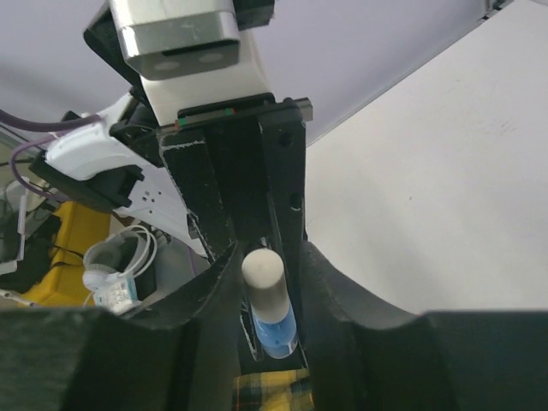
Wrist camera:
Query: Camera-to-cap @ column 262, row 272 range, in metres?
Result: 0.120 metres.
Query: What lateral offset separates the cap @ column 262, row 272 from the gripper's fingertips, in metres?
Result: Left by 0.003 metres.
